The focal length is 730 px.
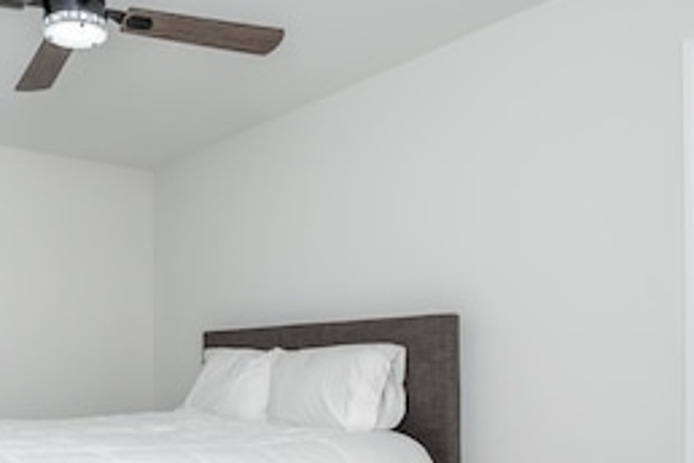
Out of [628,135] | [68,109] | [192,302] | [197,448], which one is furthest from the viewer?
[192,302]

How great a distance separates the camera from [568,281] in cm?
296

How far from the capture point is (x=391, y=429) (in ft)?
10.1

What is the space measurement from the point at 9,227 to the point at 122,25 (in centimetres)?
253

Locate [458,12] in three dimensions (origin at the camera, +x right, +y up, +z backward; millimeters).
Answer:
(370, 814, -3198)

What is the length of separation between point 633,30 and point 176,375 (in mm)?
3111

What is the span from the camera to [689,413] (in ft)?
8.54

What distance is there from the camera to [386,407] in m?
3.07

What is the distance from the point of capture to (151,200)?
5.07 meters

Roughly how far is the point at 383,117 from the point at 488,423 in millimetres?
1484

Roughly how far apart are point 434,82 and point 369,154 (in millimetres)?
427

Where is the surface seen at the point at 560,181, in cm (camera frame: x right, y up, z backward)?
(73, 15, -304)

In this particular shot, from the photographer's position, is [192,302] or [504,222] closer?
[504,222]

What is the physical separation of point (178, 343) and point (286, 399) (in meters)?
1.67

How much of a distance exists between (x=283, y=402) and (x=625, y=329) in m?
1.34

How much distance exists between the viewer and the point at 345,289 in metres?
3.70

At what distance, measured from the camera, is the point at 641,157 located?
9.36ft

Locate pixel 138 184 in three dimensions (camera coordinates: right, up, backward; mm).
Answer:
(-1469, 333, -5010)

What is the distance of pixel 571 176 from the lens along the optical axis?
9.88 ft

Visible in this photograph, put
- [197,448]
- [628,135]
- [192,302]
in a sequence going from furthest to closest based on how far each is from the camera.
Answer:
[192,302]
[628,135]
[197,448]

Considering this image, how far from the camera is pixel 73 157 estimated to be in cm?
463

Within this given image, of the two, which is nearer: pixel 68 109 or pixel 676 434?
pixel 676 434
